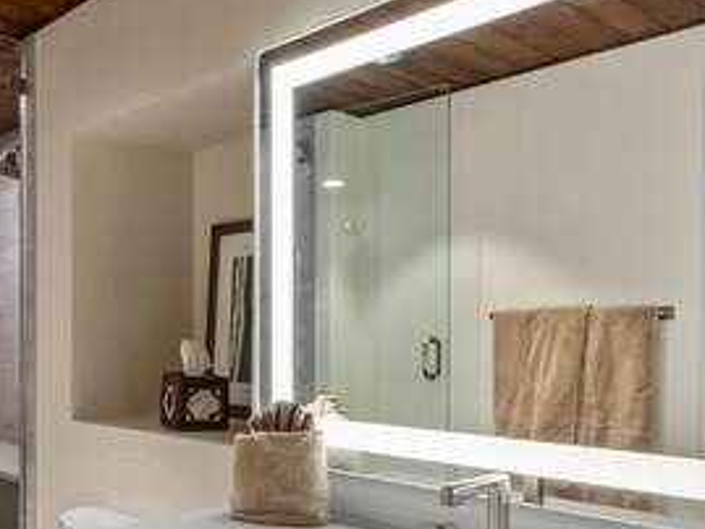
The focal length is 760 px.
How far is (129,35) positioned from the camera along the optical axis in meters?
2.19

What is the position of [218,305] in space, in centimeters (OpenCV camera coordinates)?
(-44, 13, 242)

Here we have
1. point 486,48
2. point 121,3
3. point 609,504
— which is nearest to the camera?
point 609,504

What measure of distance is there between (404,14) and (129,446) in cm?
133

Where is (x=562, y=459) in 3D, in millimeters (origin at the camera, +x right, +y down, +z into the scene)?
(336, 328, 1314)

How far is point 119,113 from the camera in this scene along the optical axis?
218cm

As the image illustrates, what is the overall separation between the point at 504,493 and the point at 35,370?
1796 mm

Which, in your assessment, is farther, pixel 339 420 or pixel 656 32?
pixel 339 420

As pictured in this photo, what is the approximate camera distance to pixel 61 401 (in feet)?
7.56

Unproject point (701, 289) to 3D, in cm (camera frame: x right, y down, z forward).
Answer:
(49, 4, 121)

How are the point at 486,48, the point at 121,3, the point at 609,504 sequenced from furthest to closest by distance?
the point at 121,3, the point at 486,48, the point at 609,504

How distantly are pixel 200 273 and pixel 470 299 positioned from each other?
4.10 feet

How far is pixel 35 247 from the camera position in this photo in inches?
98.0

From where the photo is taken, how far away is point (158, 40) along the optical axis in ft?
6.82

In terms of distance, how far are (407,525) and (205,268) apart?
1.29m

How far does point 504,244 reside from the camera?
4.71 ft

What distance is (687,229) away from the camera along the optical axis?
124 cm

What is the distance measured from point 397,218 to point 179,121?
90 cm

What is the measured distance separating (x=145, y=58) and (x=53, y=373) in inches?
40.5

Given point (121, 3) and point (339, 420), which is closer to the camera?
point (339, 420)

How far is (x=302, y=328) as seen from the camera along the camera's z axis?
1.76m

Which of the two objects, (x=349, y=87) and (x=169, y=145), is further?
(x=169, y=145)

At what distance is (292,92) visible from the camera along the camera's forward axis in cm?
181
